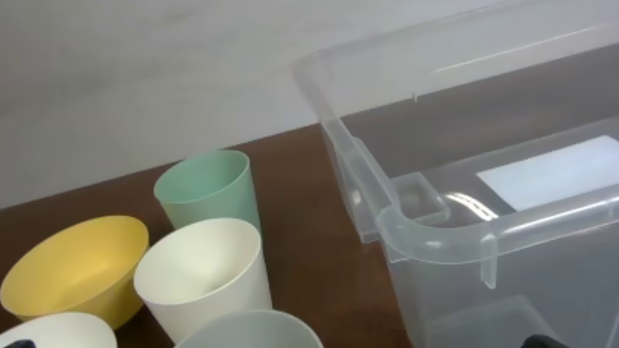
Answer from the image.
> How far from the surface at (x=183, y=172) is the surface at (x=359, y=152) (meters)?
0.209 m
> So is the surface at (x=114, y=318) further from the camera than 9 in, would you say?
yes
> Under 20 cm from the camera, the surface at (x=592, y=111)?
no
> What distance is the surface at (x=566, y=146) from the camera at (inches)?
17.8 in
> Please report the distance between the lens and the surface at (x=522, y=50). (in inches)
16.8 in
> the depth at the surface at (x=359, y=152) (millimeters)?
226 mm
